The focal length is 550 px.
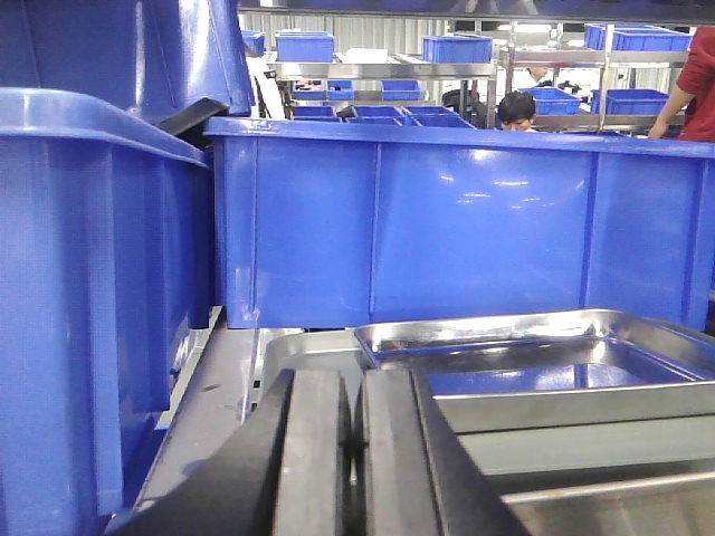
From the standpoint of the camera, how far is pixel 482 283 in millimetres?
483

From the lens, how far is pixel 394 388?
0.096m

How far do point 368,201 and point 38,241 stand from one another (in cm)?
29.4

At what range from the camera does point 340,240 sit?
0.450 m

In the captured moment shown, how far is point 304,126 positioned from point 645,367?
1.047ft

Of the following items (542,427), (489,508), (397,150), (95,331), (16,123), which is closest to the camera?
(489,508)

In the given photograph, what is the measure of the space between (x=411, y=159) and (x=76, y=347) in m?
0.312

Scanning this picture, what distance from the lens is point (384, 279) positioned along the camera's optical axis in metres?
0.464

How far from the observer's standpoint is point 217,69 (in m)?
0.621

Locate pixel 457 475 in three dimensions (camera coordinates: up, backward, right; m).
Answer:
(-0.031, -0.074, 0.015)

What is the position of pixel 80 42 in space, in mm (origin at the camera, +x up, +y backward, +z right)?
(214, -590, -280)

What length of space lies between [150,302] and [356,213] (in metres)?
0.200

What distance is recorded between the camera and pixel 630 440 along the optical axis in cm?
29.8

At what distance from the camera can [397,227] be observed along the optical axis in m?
0.457

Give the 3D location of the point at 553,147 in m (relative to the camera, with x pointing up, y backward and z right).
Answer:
(0.082, -0.472, 0.178)

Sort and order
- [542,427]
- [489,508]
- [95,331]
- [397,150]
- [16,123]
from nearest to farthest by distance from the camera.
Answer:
1. [489,508]
2. [16,123]
3. [95,331]
4. [542,427]
5. [397,150]

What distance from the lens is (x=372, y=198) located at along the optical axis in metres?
0.449

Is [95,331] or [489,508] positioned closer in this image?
[489,508]

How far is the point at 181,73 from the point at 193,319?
0.321 meters

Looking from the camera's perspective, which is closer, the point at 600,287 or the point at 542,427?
the point at 542,427

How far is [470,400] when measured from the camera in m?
0.296

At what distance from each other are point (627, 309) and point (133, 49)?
0.565 meters

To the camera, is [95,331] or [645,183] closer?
[95,331]
